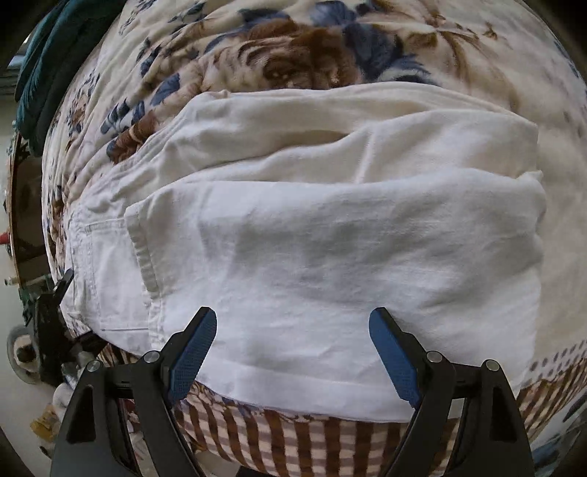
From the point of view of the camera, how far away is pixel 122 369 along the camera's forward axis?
2.45 inches

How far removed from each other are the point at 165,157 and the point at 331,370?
0.669ft

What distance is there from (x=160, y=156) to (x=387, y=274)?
19.7cm

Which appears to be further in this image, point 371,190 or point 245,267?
point 245,267

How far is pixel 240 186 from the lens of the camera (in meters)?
0.132

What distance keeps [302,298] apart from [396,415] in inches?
3.68

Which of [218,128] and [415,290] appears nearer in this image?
[415,290]

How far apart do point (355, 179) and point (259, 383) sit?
0.459 feet

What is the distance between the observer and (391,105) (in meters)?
0.106

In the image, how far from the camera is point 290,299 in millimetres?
128

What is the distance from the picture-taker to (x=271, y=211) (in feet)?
0.383

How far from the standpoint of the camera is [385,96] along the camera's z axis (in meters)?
0.105

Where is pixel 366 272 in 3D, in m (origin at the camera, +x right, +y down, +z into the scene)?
(0.038, 0.012, 0.112)

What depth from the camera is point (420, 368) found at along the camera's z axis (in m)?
0.064

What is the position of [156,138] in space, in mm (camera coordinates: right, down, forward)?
(-125, -102, 164)

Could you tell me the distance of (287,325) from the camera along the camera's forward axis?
5.00 inches
